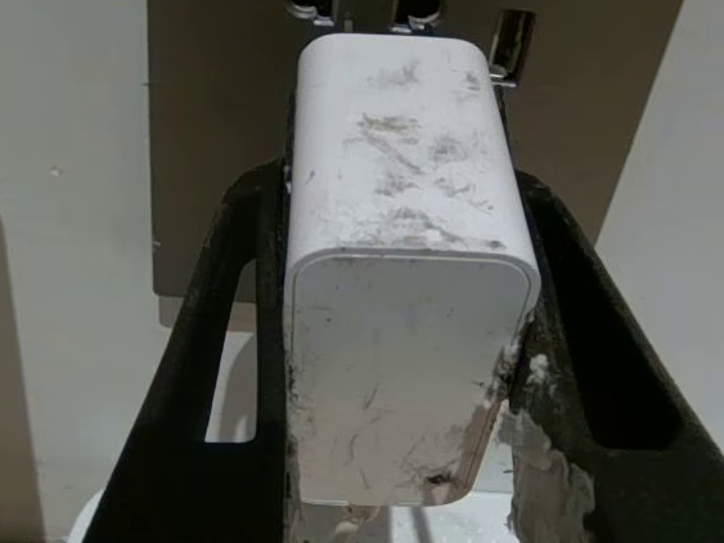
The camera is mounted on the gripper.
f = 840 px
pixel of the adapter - [409, 269]
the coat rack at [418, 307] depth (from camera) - No coat rack in view.
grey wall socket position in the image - [225, 50]
